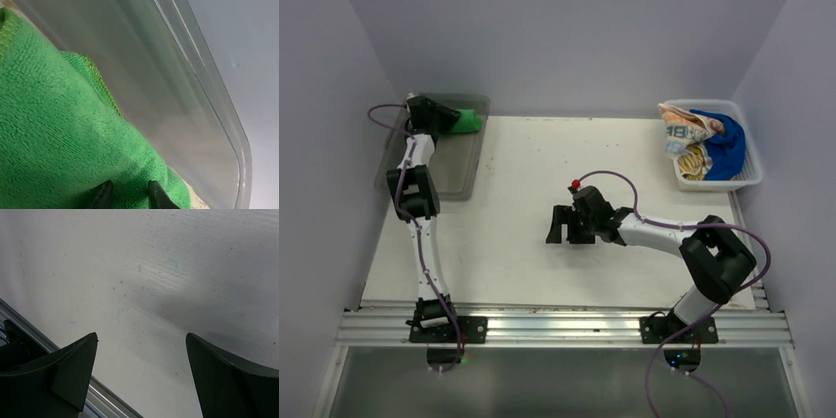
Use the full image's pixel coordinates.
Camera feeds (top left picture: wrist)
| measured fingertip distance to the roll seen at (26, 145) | 0.07 metres. |
